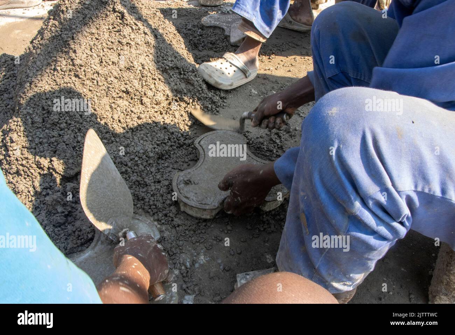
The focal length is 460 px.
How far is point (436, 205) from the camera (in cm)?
91.3
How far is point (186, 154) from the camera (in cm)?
157.3
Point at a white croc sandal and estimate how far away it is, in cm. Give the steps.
Pixel: (226, 72)
Opposite edges: (198, 71), (257, 73)
Apparent size = √((257 − 198)² + (73 − 71)²) = 59 px
Physical size ≈ 23.0 cm
Depth = focal length × physical size / apparent size = 460 × 23.0 / 59 = 179.3 cm
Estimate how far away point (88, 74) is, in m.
1.529
